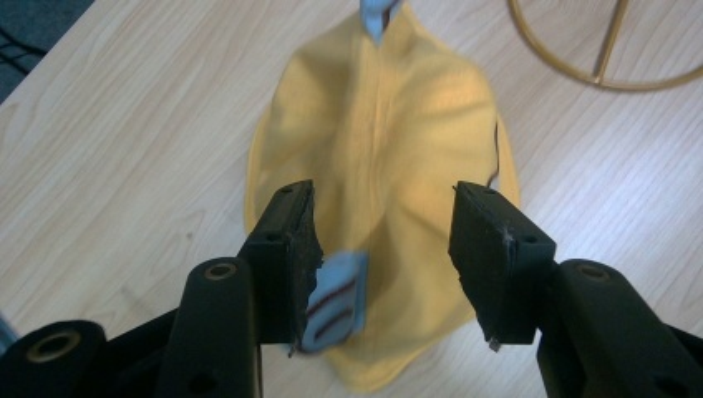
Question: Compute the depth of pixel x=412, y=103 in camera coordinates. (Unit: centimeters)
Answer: roughly 15 centimeters

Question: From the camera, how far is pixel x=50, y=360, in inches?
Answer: roughly 2 inches

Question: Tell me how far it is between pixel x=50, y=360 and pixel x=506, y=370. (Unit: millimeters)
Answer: roughly 241 millimeters

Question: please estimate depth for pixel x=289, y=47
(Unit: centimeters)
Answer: roughly 27 centimeters

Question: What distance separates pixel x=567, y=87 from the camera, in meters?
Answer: roughly 0.25 meters

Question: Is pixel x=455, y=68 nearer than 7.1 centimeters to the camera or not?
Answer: no

